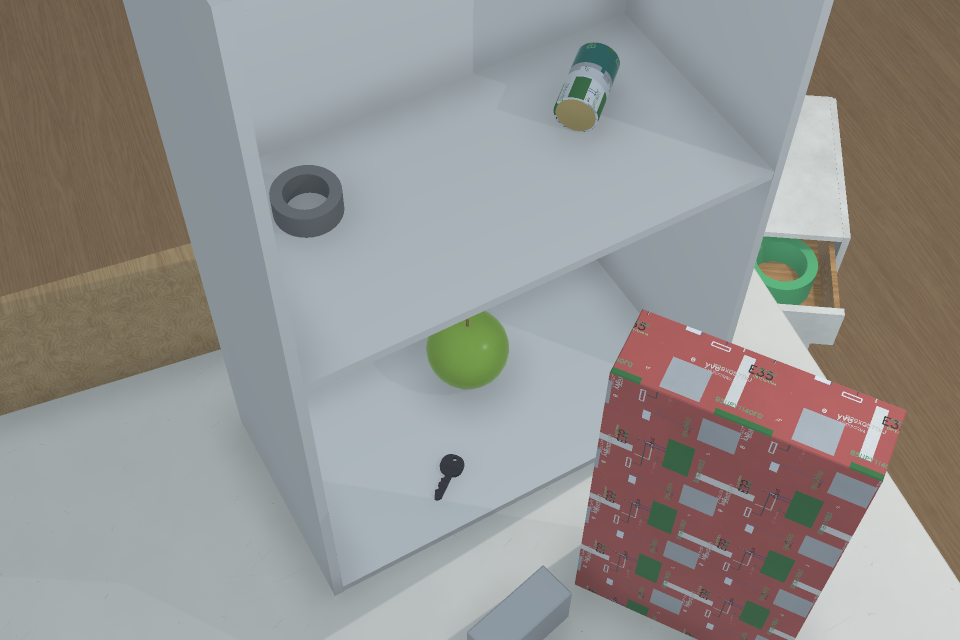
depth reading for the key at (448, 473) (inches): 42.7
the point at (53, 431) depth beyond the battery at (587, 87) (inches): 9.0
camera-nearest of the box at (726, 484) and the point at (156, 198): box at (726, 484)
